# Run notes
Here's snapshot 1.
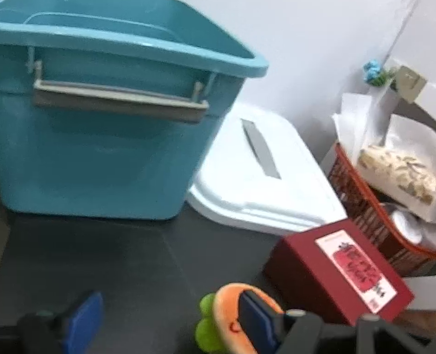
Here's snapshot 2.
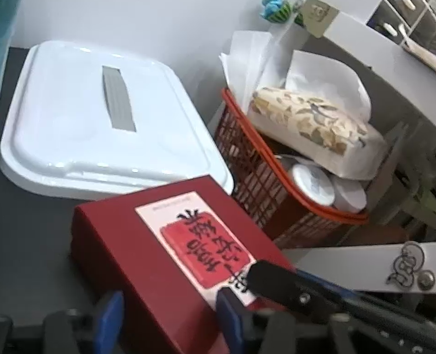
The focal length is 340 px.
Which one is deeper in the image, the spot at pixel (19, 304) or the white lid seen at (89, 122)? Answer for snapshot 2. white lid seen at (89, 122)
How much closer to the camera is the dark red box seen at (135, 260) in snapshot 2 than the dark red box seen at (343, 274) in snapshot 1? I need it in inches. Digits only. 3.6
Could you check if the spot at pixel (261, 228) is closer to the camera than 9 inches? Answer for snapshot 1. nope
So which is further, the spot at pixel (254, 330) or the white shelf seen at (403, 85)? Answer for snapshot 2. white shelf seen at (403, 85)
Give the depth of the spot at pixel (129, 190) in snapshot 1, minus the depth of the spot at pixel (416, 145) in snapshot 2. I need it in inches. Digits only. -17.7
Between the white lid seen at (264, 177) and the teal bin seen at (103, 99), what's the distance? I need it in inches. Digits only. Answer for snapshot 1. 9.6
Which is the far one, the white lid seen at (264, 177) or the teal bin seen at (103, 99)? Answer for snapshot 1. white lid
